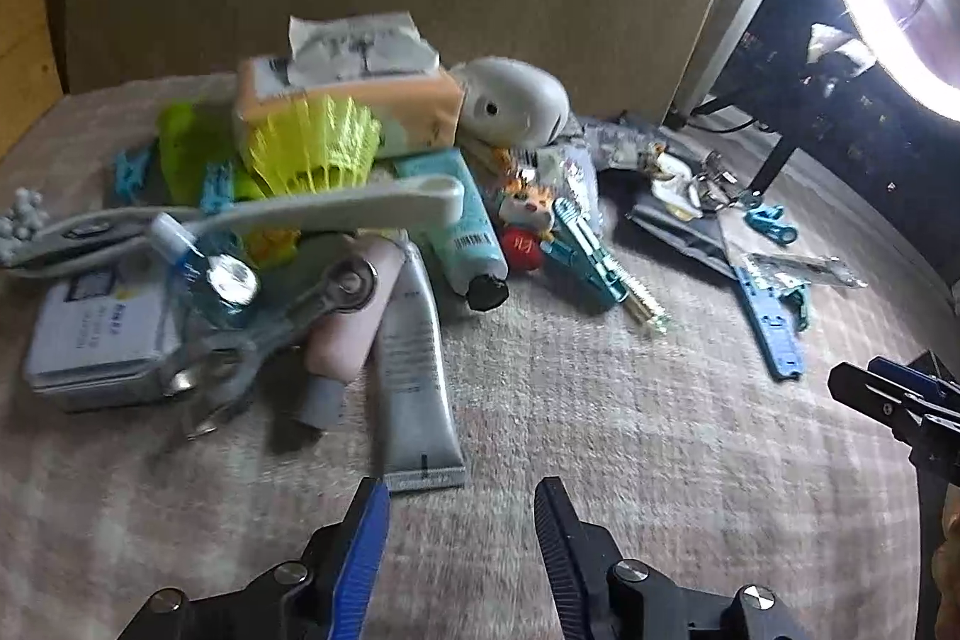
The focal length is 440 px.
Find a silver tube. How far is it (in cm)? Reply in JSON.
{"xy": [415, 376], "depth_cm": 15.4}
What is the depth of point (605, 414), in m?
0.17
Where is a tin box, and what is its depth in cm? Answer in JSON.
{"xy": [96, 341], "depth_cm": 11.5}
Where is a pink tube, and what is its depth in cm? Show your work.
Position in the image: (351, 320)
Endpoints: (319, 320), (372, 342)
Span in pixels = √((372 − 319)² + (342 − 320)²) = 57 px
Physical span ≈ 1.9 cm
Depth = focal length × physical span ÷ span in pixels = 440 × 1.9 ÷ 57 = 14.7 cm
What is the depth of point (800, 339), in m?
0.23
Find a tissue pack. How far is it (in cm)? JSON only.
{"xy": [358, 93], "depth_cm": 16.6}
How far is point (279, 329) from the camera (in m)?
0.13
